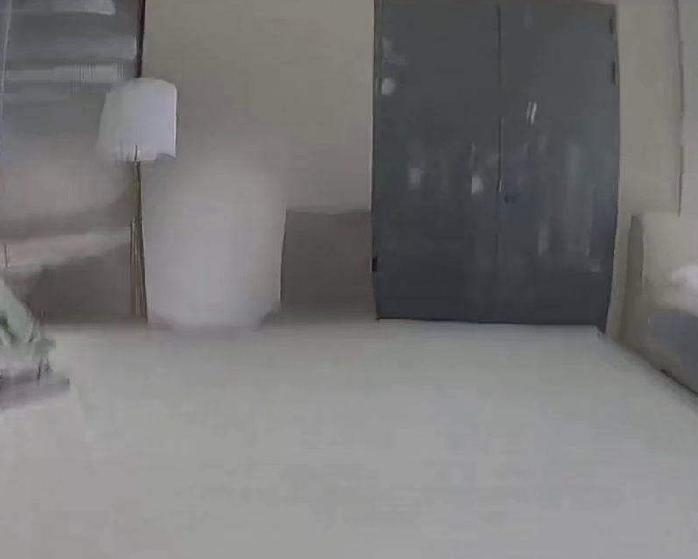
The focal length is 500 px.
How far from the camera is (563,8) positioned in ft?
8.617

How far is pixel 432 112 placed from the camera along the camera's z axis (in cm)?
275.8

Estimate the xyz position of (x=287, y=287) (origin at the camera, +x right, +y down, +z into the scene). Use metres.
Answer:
(-0.253, 0.031, 2.080)

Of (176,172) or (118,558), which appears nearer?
(118,558)

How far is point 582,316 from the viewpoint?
283.5 centimetres

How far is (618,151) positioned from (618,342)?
3.838 ft

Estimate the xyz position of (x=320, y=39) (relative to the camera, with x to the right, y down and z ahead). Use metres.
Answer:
(-0.168, -1.404, 2.749)

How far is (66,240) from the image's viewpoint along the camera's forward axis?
214.5cm

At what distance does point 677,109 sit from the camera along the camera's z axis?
2627 millimetres

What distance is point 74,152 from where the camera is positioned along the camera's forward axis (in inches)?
86.98

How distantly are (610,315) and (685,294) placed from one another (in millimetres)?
545

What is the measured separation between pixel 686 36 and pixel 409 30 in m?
1.757

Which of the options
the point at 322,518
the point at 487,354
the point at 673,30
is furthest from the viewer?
the point at 673,30

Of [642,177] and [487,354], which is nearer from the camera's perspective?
[487,354]

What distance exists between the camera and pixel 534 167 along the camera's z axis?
2751 millimetres

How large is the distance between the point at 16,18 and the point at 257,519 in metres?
2.291

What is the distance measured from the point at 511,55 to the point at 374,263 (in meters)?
1.614

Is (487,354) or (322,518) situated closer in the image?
(322,518)

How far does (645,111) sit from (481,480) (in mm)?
2990

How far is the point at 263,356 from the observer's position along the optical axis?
102.8 centimetres

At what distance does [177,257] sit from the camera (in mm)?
2896

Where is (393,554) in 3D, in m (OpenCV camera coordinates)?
(0.038, 0.233, 0.383)

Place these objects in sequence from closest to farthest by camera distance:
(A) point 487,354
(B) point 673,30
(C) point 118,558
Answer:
(C) point 118,558 → (A) point 487,354 → (B) point 673,30
